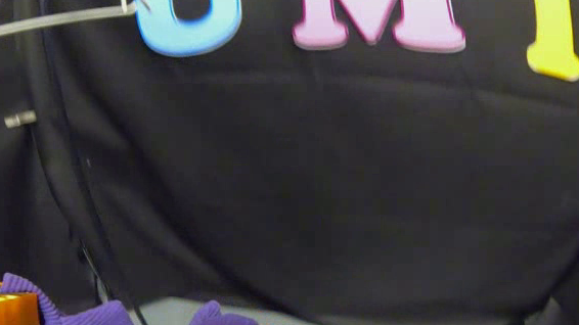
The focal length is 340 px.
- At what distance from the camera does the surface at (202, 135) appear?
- 77.5 centimetres
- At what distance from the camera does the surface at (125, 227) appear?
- 99.9 centimetres
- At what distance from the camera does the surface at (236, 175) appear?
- 79.8 centimetres
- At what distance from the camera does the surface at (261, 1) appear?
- 60.1 centimetres
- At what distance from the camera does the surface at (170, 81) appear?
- 73.8 centimetres
